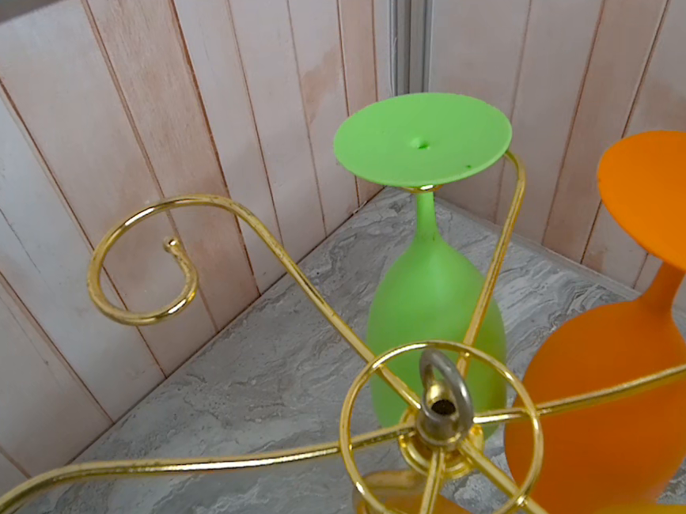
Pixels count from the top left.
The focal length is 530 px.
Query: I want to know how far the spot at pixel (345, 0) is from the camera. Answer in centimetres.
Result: about 57.5 cm
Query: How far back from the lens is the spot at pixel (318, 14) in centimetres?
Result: about 55.5 cm
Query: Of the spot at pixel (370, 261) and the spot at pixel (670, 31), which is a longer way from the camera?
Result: the spot at pixel (370, 261)
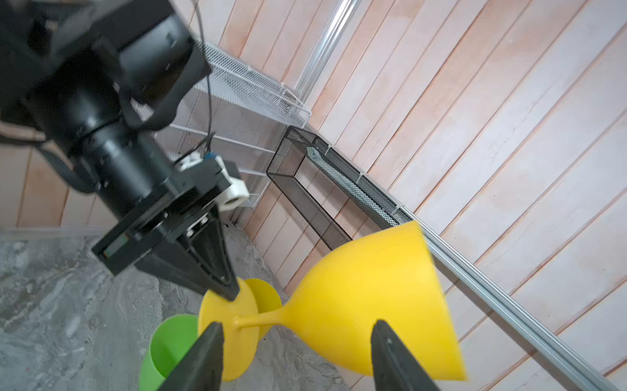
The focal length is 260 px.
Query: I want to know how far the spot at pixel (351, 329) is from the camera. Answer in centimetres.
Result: about 15.2 cm
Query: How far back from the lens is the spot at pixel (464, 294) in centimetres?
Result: about 54.1 cm
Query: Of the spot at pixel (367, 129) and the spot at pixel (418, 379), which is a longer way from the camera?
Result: the spot at pixel (367, 129)
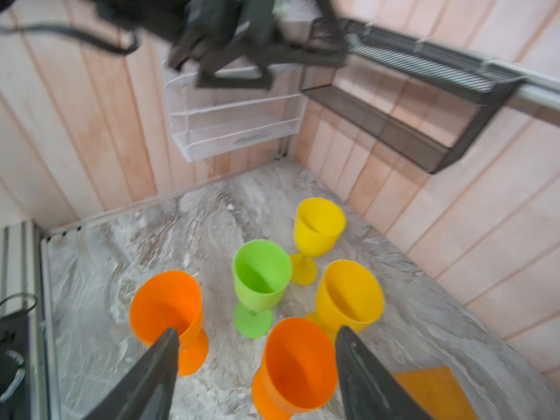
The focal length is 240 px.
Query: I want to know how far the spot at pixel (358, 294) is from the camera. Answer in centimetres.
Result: about 38.0 cm
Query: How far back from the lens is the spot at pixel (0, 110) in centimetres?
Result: about 35.4 cm
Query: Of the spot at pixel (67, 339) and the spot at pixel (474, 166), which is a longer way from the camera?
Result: the spot at pixel (474, 166)
